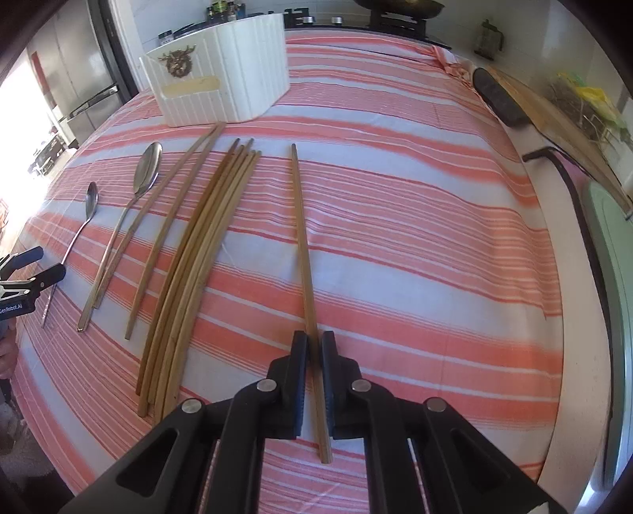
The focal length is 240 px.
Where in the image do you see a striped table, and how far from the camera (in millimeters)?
(396, 222), 155 millimeters

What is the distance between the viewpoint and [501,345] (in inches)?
4.35

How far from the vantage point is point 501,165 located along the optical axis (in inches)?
6.85

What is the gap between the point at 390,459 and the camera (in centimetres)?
4.2

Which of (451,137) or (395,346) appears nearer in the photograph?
(395,346)

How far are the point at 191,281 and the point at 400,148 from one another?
20.2 centimetres

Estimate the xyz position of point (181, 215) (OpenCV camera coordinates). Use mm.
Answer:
(-103, -46, 169)

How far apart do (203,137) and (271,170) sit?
113 mm

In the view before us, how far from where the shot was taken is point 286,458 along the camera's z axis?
0.314 feet

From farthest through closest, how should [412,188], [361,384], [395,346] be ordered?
1. [412,188]
2. [395,346]
3. [361,384]

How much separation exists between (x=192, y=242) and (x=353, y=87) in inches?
11.32

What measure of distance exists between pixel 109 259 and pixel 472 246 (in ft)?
0.942

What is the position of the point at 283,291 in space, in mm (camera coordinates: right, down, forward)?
(-17, 10, 138)

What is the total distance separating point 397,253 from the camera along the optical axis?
0.144 m

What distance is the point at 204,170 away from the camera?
0.191 m

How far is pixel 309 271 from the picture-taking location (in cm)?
14.2

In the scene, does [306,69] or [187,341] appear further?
[306,69]

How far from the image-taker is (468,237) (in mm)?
147
